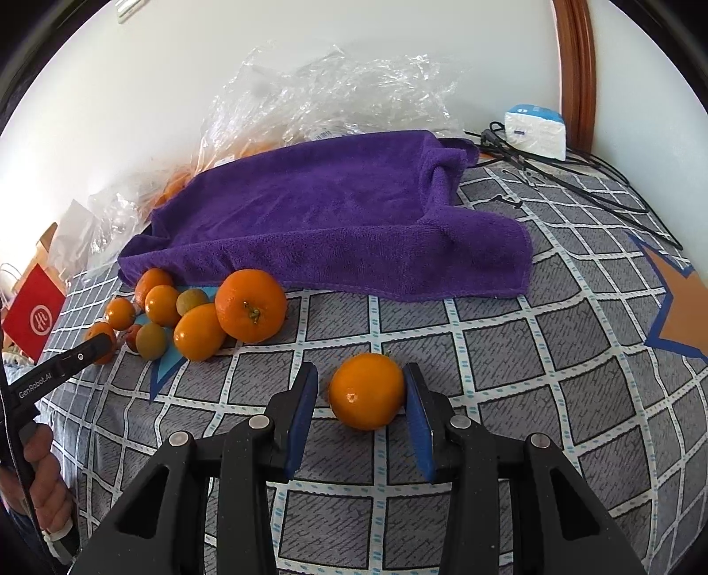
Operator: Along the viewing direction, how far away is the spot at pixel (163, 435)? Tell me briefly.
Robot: About 11.4 cm from the camera.
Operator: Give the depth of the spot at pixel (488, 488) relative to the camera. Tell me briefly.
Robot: 4.6 cm.
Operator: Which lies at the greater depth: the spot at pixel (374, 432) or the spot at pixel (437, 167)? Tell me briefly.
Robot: The spot at pixel (437, 167) is deeper.
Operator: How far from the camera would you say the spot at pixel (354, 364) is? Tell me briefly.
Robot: I'd estimate 10.3 cm.
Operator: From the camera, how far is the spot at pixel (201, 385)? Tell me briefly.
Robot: Its depth is about 13.7 cm.
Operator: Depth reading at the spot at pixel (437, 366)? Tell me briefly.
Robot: Around 12.3 cm.
